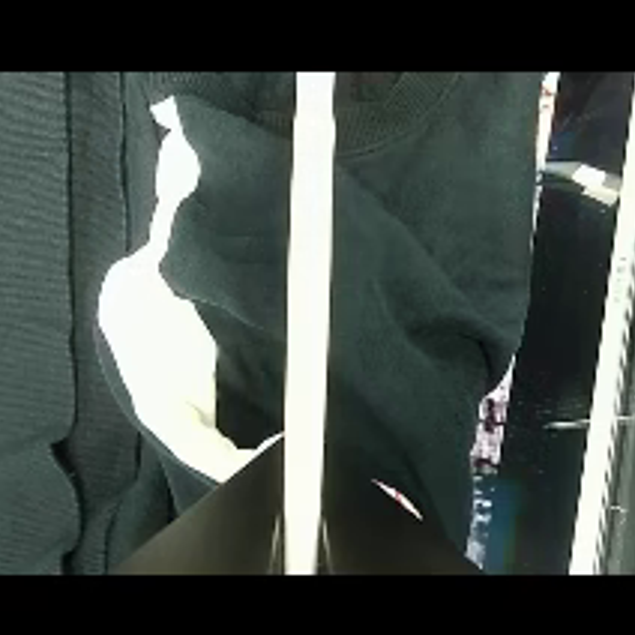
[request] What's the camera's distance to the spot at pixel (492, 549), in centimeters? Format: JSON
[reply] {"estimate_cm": 34.7}
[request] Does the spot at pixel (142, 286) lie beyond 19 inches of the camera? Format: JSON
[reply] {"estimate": false}
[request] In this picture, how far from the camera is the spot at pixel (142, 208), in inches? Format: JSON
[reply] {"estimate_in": 11.1}
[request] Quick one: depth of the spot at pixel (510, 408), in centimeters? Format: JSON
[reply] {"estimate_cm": 35.8}
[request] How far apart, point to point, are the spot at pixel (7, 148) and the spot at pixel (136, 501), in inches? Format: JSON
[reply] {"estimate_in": 6.0}
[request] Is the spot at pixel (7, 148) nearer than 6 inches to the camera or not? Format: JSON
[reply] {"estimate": false}
